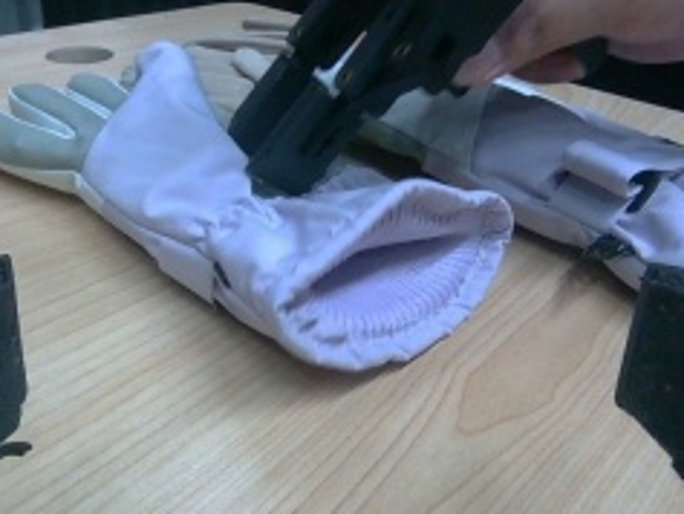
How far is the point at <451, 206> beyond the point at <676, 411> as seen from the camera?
4.9 inches
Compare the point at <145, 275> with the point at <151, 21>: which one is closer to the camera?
the point at <145, 275>
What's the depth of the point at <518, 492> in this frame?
6.5 inches
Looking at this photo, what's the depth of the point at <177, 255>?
8.0 inches
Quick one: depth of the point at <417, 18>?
7.5 inches
